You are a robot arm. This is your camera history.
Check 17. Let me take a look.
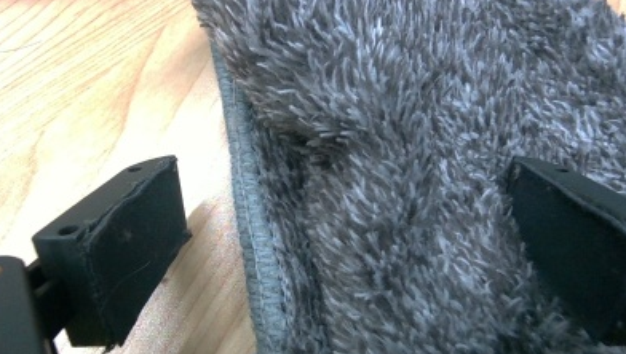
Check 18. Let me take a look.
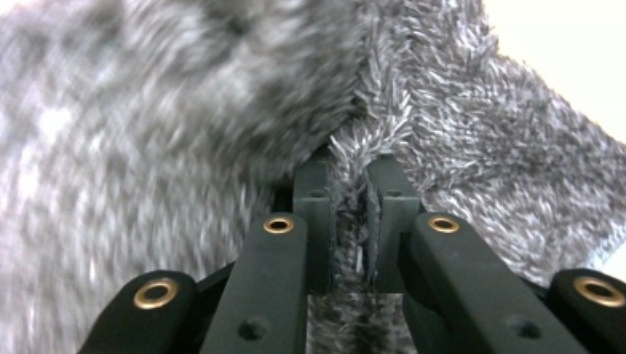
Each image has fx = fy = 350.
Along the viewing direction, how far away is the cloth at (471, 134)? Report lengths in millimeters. 117 millimeters
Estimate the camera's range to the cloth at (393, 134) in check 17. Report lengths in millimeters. 96 millimeters
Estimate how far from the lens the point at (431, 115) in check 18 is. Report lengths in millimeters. 113 millimeters
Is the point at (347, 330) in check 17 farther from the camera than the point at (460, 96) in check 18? no
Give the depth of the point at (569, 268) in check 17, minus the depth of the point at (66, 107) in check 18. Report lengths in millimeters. -24 millimeters
